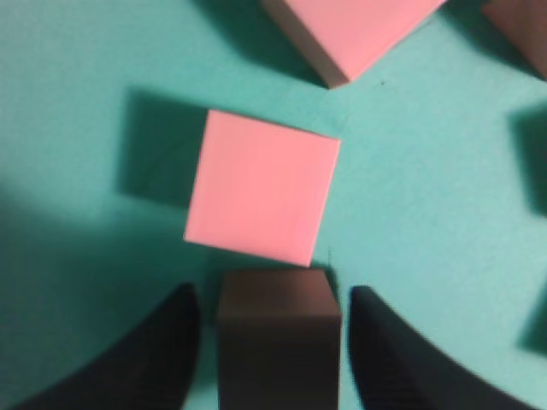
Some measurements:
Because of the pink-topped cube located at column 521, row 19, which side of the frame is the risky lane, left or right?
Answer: right
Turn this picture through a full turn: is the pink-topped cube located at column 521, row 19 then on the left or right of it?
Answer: right
